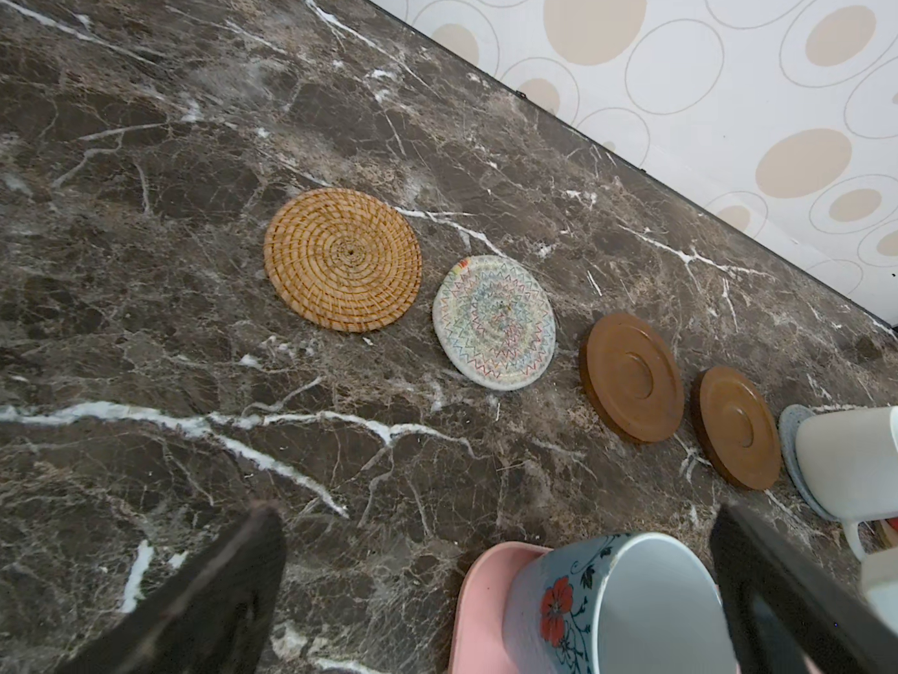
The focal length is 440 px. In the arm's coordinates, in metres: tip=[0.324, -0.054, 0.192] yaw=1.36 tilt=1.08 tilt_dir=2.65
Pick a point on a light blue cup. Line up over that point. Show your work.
Light blue cup: pixel (614, 605)
Spot straight below the gripper: (332, 560)
Gap right in the picture ≈ 0.150 m
Gap up in the picture ≈ -0.022 m
Picture right, in the arm's axes = (cos(yaw), sin(yaw)) = (cos(1.36), sin(1.36)) = (0.209, 0.978)
Picture up, in the arm's axes = (-sin(yaw), cos(yaw)) = (-0.978, 0.209)
Move = gap right × picture right + gap up × picture up = 0.150 × (0.209, 0.978) + (-0.022) × (-0.978, 0.209) = (0.053, 0.142) m
Target = tip + move = (0.324, -0.054) + (0.053, 0.142) = (0.377, 0.088) m
Length of the move = √(0.053² + 0.142²) = 0.152 m
Lined up before the move (within 0.02 m)? 0.152 ≥ 0.02, so no
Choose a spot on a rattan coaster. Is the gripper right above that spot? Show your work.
Rattan coaster: pixel (343, 257)
Spot straight below the gripper: (332, 560)
Gap right in the picture ≈ -0.026 m (measured in the arm's xy plane; from this camera angle, the point appears right of the landing spot)
Gap up in the picture ≈ 0.169 m
Picture right, in the arm's axes = (cos(yaw), sin(yaw)) = (cos(1.36), sin(1.36)) = (0.209, 0.978)
Picture up, in the arm's axes = (-sin(yaw), cos(yaw)) = (-0.978, 0.209)
Move = gap right × picture right + gap up × picture up = -0.026 × (0.209, 0.978) + 0.169 × (-0.978, 0.209) = (-0.171, 0.010) m
Target = tip + move = (0.324, -0.054) + (-0.171, 0.010) = (0.153, -0.044) m
Length of the move = √((-0.171)² + 0.010²) = 0.171 m
Lined up (within 0.02 m)? 0.171 ≥ 0.02, so no
